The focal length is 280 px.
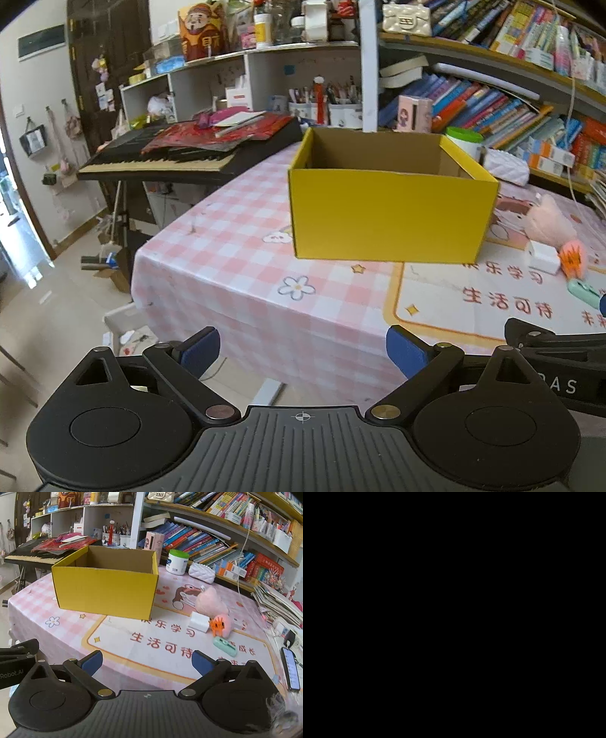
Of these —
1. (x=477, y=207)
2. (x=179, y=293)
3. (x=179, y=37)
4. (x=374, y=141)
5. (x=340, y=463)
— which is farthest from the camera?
(x=179, y=37)

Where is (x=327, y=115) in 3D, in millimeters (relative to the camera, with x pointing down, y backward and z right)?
(-500, -879, 78)

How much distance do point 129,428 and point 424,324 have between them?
0.267 metres

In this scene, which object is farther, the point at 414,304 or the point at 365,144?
the point at 365,144

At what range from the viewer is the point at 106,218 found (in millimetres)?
2043

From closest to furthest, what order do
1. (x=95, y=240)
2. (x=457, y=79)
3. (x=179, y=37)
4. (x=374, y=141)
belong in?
(x=374, y=141) < (x=457, y=79) < (x=179, y=37) < (x=95, y=240)

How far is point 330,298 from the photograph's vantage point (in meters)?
0.295

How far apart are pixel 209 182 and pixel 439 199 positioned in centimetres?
53.0

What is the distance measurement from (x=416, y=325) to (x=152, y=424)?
0.841 feet

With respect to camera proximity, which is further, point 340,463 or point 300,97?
point 300,97

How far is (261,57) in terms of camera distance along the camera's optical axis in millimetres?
786

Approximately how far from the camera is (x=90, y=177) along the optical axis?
842 mm

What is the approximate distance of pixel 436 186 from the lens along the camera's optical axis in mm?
265

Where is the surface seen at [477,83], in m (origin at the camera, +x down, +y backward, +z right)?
(-0.478, -0.546, 0.469)

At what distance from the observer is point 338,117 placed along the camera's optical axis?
33.82 inches

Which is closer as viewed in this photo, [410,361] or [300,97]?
[410,361]

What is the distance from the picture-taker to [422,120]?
1.791 feet

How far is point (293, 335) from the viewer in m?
0.305

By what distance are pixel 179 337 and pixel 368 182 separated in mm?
434

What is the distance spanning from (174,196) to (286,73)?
759 mm

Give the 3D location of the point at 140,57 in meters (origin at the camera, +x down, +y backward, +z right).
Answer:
(-1.158, -1.094, -0.938)

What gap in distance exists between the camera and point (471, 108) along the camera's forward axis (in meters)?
0.595

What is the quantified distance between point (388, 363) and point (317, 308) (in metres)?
0.093
